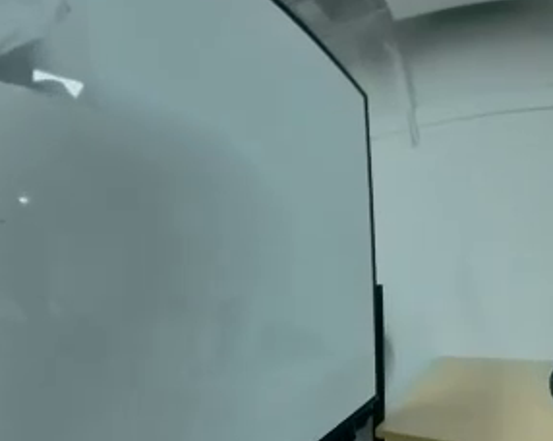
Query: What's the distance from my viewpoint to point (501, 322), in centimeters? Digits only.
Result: 117.5
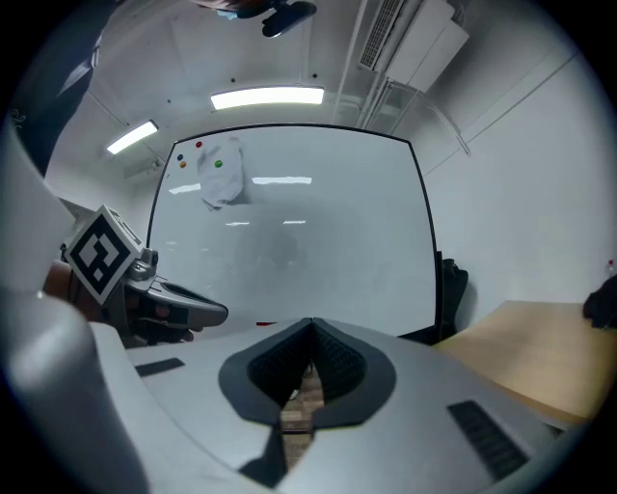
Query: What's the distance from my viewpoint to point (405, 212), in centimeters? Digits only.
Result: 52.0
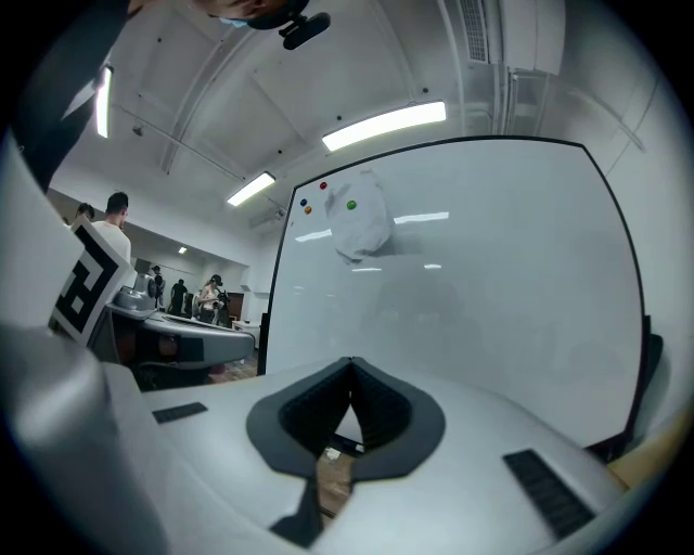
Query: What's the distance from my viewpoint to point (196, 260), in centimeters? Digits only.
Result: 381.9
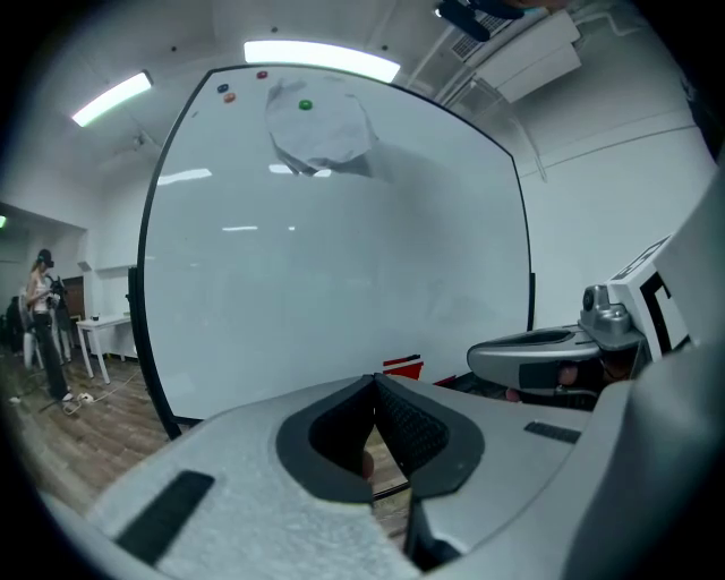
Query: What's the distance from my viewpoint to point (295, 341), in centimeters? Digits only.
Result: 29.2
